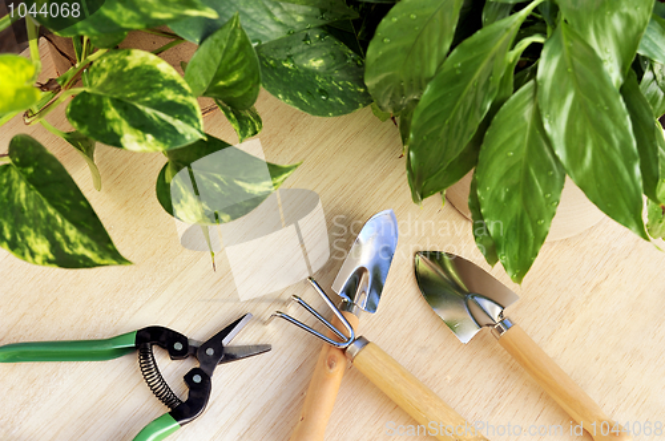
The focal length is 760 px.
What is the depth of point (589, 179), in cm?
42.6
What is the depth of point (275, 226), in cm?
61.0
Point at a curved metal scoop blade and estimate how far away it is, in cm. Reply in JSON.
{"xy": [460, 292], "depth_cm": 58.2}
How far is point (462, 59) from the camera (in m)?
0.433
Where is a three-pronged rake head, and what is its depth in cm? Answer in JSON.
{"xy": [322, 319], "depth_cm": 55.9}
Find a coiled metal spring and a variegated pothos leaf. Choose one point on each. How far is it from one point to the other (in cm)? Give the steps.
Coiled metal spring: at (156, 377), depth ≈ 54.5 cm
Variegated pothos leaf: at (136, 104), depth ≈ 41.7 cm
Difference in the image plane ≈ 17.9 cm
Depth difference = 54.5 - 41.7 = 12.8 cm
Distance = sqrt(difference in the image plane^2 + depth difference^2) = sqrt(17.9^2 + 12.8^2) = 22.0 cm
